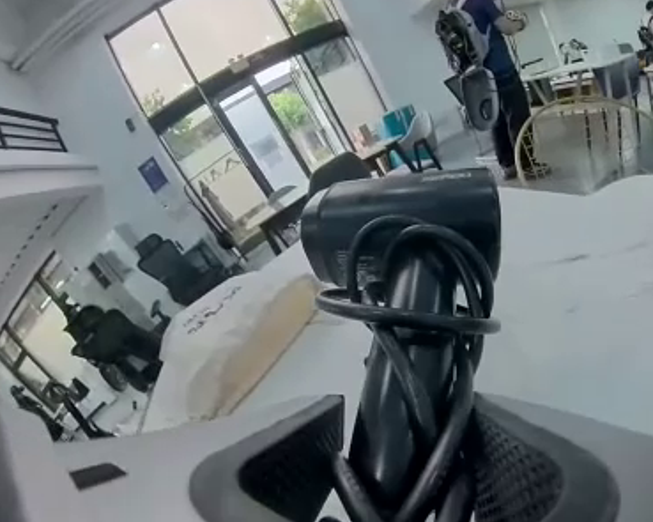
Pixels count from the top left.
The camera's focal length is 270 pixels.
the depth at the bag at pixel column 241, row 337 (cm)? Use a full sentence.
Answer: The bag at pixel column 241, row 337 is at a depth of 32.2 centimetres.
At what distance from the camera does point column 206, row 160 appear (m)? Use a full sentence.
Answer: The camera is separated from point column 206, row 160 by 4.102 metres.
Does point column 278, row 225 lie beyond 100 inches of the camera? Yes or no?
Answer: no
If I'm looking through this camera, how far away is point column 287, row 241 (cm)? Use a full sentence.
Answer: The distance between the lens and point column 287, row 241 is 184.1 centimetres.
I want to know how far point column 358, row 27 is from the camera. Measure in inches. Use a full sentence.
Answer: The distance between the lens and point column 358, row 27 is 145.2 inches.
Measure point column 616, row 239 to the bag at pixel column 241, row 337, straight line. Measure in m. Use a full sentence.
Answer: The straight-line distance between point column 616, row 239 and the bag at pixel column 241, row 337 is 0.405 metres.
